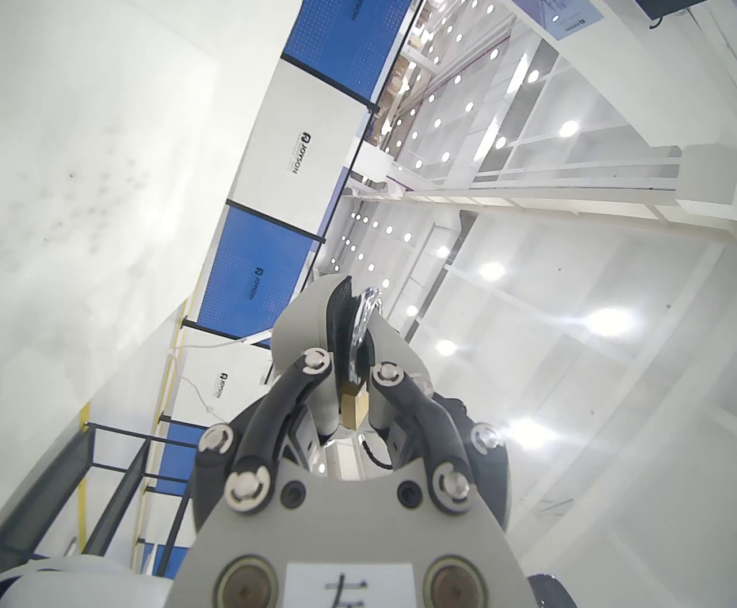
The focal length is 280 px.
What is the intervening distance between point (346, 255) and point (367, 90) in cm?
1228.8

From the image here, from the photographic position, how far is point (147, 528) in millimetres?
4310

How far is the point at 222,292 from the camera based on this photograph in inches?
119.65

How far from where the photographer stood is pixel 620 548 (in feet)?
12.137

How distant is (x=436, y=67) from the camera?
10.991 m

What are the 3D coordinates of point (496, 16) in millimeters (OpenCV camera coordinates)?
(4497, -9374, 8201)

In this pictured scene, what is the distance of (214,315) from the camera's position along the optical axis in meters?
3.124

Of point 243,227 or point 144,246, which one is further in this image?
point 243,227

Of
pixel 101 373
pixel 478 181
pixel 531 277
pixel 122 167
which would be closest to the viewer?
pixel 122 167

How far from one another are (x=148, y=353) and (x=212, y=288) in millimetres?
900

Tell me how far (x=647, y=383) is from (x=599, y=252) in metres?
2.605

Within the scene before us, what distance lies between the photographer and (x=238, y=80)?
0.330 metres

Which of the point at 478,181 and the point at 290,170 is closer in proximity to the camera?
the point at 290,170

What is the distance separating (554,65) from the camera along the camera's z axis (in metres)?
6.696

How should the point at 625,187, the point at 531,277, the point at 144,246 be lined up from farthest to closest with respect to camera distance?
the point at 531,277, the point at 625,187, the point at 144,246

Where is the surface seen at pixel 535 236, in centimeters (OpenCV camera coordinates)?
(435.1, -165.5, 665.3)

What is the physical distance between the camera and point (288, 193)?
9.103 ft

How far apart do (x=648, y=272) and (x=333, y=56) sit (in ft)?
19.268

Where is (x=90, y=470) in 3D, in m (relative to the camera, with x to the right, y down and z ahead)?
(-1.988, 1.237, 1.869)

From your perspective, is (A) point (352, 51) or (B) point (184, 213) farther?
(A) point (352, 51)

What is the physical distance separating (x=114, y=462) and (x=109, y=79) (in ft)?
11.122

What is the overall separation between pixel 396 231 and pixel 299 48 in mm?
10649

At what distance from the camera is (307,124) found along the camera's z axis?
2554 millimetres
